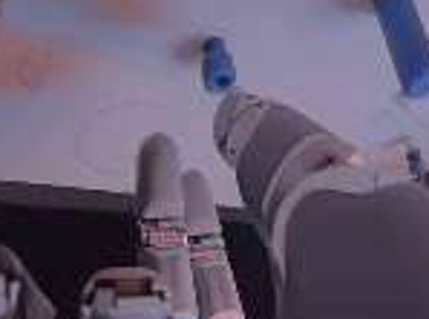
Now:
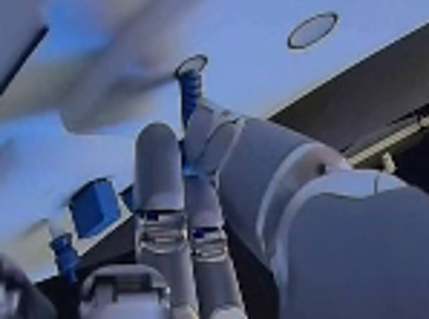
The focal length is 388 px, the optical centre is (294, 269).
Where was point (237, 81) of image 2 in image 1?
out of view
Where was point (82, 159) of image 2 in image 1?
out of view
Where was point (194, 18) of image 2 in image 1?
out of view
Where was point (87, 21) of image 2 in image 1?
out of view
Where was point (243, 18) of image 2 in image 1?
out of view
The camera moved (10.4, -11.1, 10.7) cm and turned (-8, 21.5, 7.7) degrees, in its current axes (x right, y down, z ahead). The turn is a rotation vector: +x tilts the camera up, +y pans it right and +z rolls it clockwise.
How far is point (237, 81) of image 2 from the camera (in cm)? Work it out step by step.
In image 1: out of view, so can't triangulate
Depth by eye ≈ 15.6 cm
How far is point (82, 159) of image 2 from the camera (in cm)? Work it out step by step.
In image 1: out of view, so can't triangulate
Depth by eye ≈ 14.4 cm
